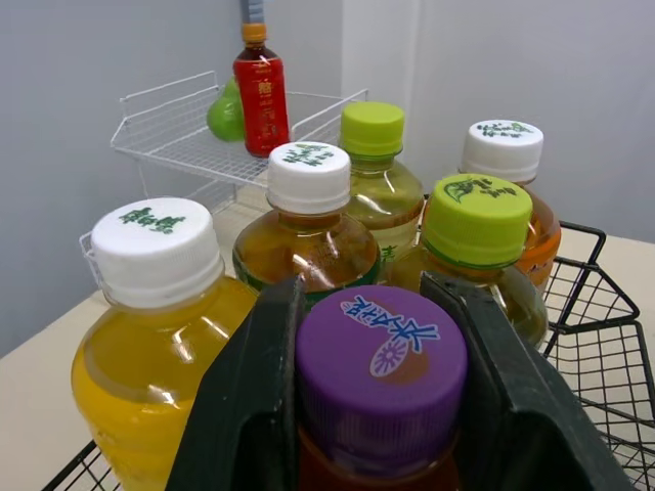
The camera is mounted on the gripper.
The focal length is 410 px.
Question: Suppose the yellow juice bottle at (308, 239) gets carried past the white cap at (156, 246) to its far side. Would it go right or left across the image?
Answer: left

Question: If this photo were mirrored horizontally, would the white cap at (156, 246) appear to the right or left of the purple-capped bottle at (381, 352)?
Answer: right

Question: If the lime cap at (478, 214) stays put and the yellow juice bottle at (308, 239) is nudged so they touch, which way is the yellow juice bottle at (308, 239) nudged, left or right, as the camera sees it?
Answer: right

